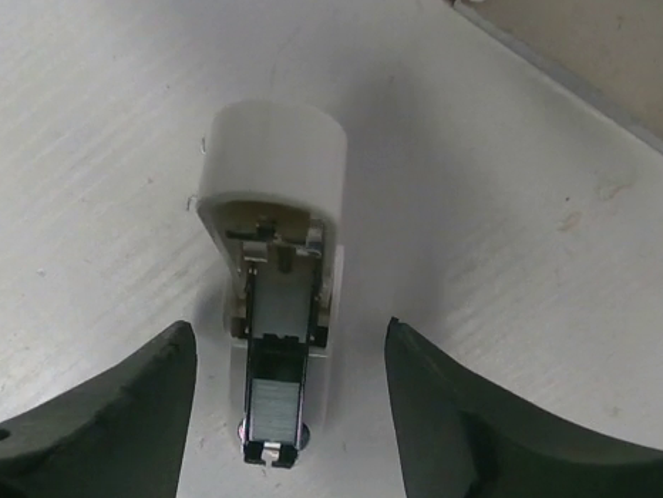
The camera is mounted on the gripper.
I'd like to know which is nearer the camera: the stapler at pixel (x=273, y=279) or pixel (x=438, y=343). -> The stapler at pixel (x=273, y=279)
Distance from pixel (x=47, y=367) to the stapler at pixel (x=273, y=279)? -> 79 millimeters
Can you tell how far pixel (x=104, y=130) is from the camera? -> 145 millimeters
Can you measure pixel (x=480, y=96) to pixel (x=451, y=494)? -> 96 millimeters
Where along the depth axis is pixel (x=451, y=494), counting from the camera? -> 90 millimeters
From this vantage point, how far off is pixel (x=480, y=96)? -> 143 millimeters
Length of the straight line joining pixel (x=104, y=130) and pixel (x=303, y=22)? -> 59 millimeters
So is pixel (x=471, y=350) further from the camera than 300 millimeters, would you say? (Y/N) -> N
